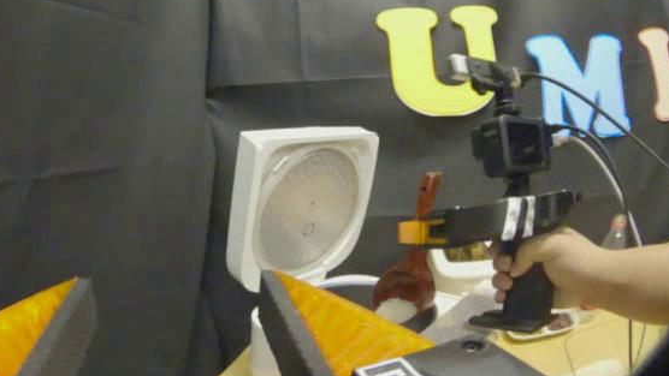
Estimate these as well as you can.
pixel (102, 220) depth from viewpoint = 77 cm
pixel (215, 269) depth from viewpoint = 115 cm
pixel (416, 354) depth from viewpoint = 10 cm
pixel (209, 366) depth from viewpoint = 121 cm
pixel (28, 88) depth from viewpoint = 52 cm
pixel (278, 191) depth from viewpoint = 52 cm
